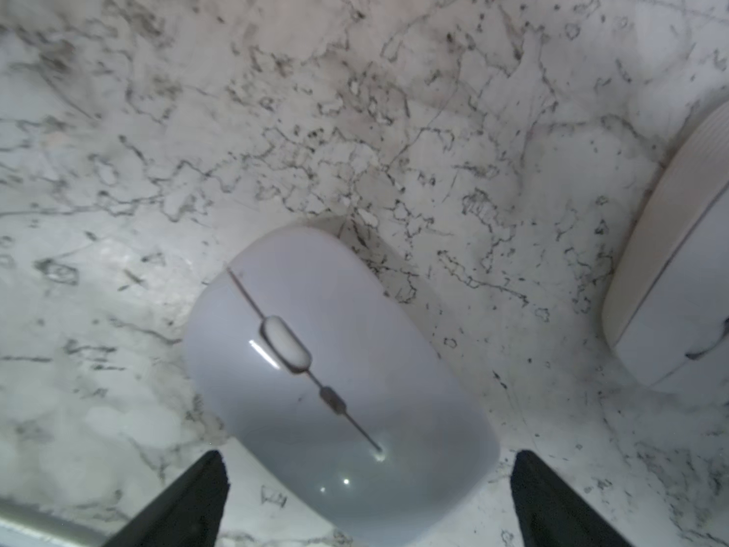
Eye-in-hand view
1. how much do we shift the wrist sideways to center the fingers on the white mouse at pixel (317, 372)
left: 0.6 inches
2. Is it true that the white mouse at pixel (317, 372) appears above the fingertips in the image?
yes
